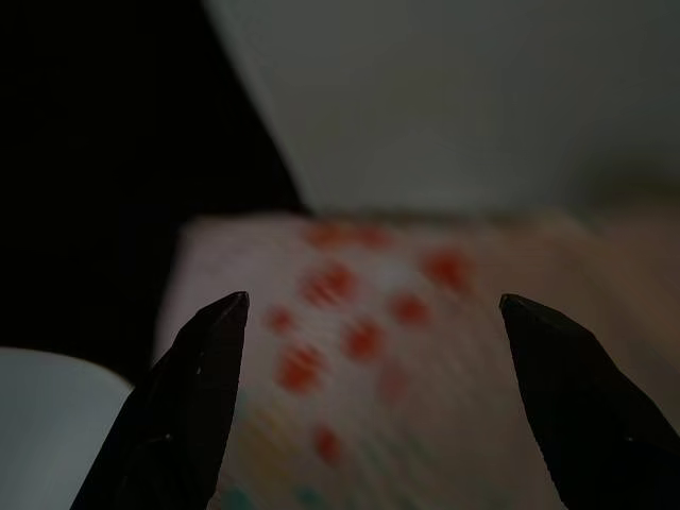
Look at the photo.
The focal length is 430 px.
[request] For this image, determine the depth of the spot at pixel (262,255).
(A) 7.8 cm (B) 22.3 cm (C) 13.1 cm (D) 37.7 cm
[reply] (D)
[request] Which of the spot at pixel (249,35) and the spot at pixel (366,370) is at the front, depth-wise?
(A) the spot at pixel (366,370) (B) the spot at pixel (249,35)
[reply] (A)
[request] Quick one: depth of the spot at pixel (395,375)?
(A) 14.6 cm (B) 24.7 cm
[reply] (B)
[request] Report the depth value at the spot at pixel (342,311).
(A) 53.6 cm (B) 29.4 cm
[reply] (B)
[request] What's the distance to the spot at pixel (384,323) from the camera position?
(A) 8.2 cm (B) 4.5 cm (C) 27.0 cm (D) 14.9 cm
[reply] (C)
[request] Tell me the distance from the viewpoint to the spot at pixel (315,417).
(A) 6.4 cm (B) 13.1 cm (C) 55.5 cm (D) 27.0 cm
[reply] (D)
